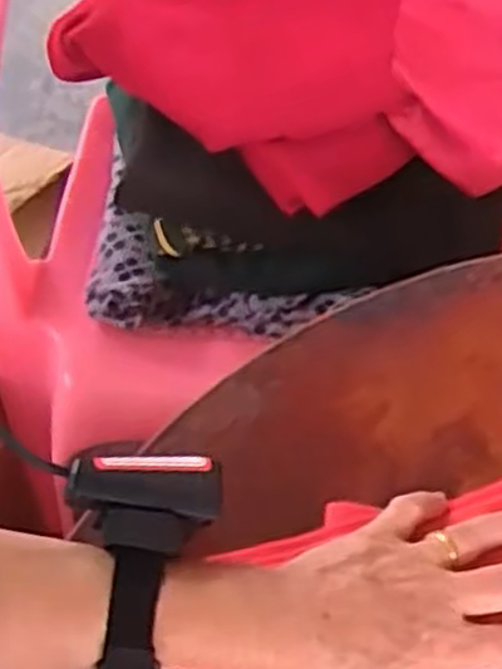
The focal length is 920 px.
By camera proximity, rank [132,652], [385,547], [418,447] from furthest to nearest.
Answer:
[418,447] > [385,547] > [132,652]

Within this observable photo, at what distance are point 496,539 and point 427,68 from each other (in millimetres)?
340

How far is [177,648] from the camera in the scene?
1.293 ft

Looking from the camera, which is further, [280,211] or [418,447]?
[280,211]

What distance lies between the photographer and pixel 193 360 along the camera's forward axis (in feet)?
2.292

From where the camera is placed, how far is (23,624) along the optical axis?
0.390 meters

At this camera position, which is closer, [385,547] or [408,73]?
[385,547]

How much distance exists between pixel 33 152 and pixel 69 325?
0.689 feet

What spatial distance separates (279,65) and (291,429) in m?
0.277

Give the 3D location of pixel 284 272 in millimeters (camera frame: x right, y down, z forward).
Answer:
(25, -46, 694)

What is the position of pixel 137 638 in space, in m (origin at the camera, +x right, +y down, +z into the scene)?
(-0.048, 0.128, 0.391)

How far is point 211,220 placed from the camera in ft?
2.175

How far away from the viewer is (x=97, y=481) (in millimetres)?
408

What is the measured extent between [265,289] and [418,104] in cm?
17.6

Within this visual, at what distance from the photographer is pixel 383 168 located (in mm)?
661

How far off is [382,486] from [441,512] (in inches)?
1.32

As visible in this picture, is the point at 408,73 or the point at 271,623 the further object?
the point at 408,73

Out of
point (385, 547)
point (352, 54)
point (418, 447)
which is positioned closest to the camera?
point (385, 547)

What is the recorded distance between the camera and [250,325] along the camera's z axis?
69.8 cm

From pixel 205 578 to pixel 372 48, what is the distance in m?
0.388

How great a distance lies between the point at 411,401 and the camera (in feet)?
1.712

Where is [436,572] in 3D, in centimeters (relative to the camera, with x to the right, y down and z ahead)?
(8.6, 11.1, 43.8)

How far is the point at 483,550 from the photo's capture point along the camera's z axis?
457 millimetres
